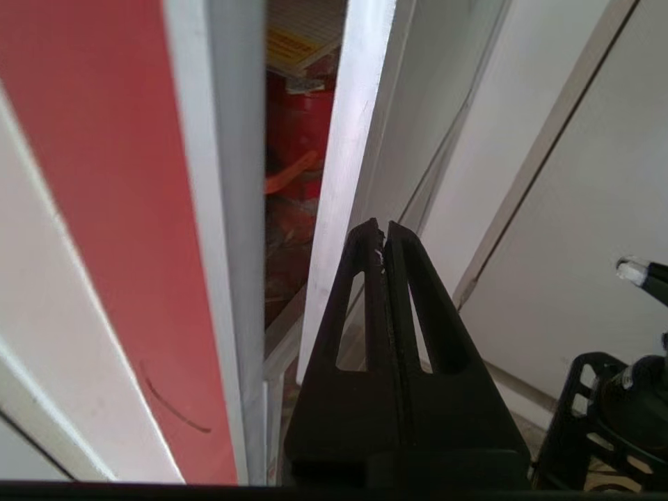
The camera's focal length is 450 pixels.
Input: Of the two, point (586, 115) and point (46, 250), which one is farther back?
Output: It would be point (586, 115).
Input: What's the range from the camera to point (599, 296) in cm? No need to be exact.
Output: It's 102 cm away.
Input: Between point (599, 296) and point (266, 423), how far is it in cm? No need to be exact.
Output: Somewhere around 86 cm.
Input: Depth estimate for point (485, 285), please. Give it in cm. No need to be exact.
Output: About 112 cm from the camera.
